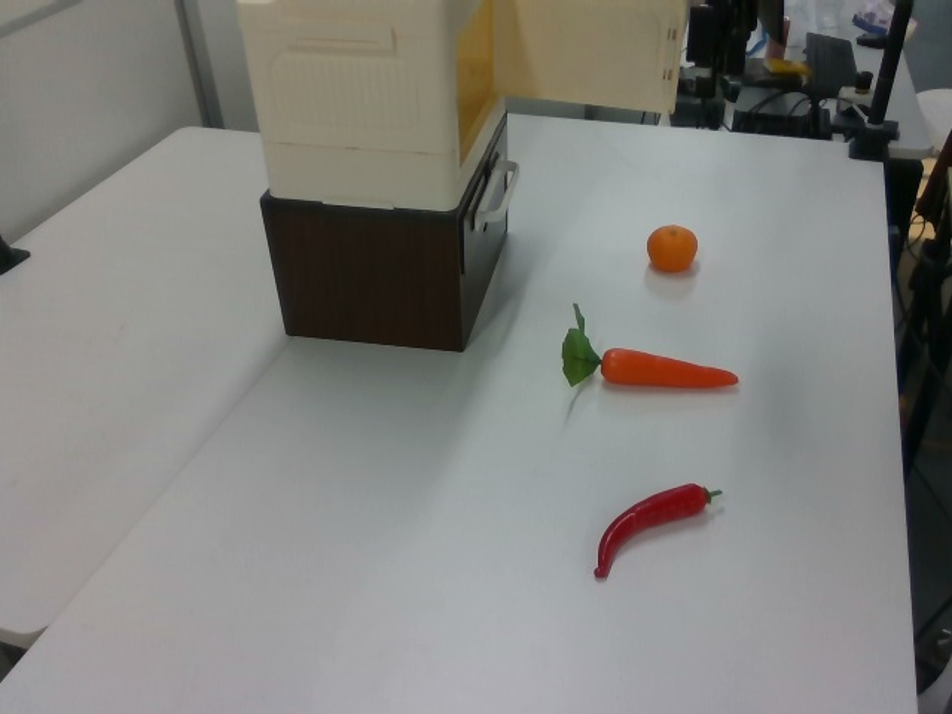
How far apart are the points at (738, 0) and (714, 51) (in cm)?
7.2
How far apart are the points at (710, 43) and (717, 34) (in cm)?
4.6
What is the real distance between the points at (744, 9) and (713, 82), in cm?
8.8
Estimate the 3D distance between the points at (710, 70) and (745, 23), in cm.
8.3
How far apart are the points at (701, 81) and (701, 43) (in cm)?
4.0
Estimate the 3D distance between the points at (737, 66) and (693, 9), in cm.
14.1
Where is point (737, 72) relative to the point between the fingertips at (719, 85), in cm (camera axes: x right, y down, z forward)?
2.8, -2.4, 2.5
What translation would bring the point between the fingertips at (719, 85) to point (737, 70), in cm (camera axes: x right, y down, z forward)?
2.8, -2.5, 2.4
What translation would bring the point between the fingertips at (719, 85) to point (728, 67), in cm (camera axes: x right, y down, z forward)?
1.8, -3.0, 2.8
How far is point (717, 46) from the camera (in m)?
0.997
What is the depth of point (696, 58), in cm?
98.9
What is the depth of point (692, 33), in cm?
98.0
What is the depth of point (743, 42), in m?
1.073
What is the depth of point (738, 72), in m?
1.089
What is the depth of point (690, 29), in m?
0.979
